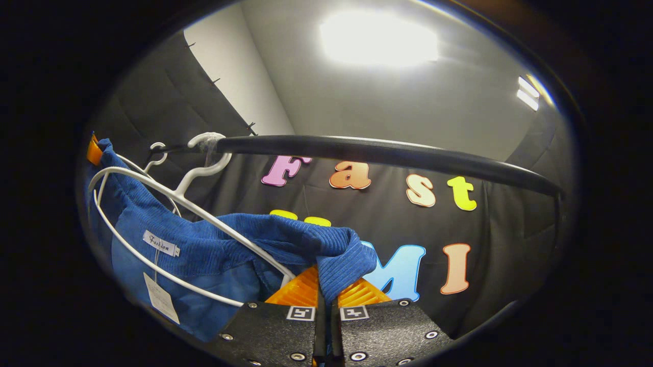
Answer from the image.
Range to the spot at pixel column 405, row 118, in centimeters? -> 167.7cm.
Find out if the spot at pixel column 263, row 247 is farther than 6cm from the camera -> Yes.
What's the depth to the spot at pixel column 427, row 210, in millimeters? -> Its depth is about 682mm.
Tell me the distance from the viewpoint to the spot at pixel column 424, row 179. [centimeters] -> I'd say 82.4cm.
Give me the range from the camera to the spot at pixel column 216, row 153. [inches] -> Maybe 5.3in.
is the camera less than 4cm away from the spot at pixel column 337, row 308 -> No.
